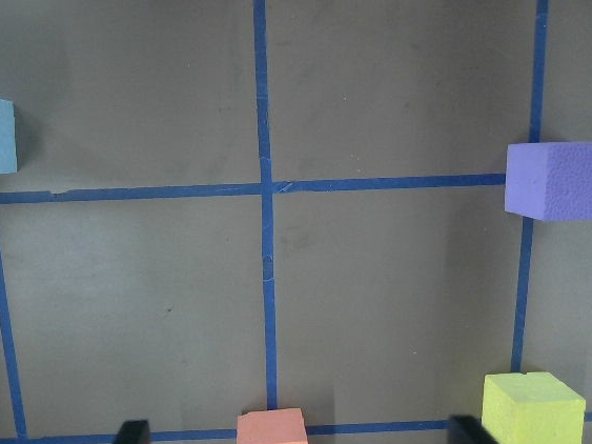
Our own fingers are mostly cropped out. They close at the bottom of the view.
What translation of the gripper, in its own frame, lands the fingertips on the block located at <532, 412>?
217 millimeters right, 102 millimeters down, 244 millimeters forward

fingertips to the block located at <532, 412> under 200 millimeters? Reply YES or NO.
NO

